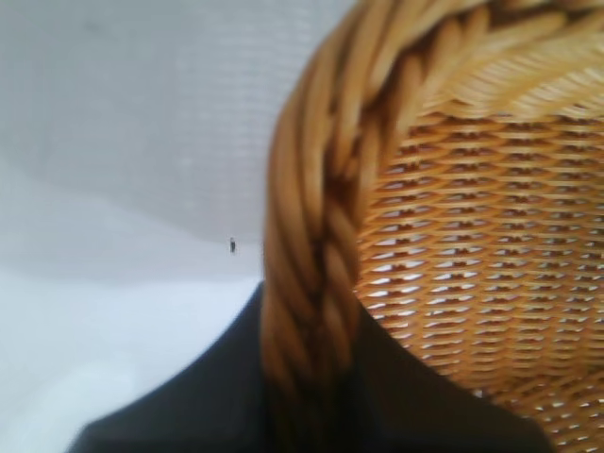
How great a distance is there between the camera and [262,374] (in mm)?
77

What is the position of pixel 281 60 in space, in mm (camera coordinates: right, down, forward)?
(-11, -68, 212)

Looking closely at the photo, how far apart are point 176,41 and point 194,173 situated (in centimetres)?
5.7

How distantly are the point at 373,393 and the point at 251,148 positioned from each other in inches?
6.71

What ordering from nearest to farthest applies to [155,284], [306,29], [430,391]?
1. [430,391]
2. [306,29]
3. [155,284]

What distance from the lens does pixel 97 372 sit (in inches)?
9.76

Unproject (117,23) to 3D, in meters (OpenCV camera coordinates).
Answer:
(-0.075, -0.076, 0.191)

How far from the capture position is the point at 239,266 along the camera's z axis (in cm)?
24.6

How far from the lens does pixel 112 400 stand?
257 mm

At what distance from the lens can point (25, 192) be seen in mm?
206

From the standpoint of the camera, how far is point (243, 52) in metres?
0.21

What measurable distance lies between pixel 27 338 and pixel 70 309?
25 millimetres

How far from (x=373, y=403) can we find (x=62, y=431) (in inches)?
10.00

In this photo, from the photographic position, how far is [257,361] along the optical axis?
3.12 inches

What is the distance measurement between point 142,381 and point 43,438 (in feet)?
0.20

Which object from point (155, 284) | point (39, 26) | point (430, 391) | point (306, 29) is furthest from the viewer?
point (155, 284)

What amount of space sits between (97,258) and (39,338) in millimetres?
51

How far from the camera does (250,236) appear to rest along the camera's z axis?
0.792ft

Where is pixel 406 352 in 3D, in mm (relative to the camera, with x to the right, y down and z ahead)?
(17, 23, 81)

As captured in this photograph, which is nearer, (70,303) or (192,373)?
(192,373)

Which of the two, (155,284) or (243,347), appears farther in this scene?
(155,284)

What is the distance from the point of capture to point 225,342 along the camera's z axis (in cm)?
8.7

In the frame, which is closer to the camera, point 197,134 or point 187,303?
point 197,134
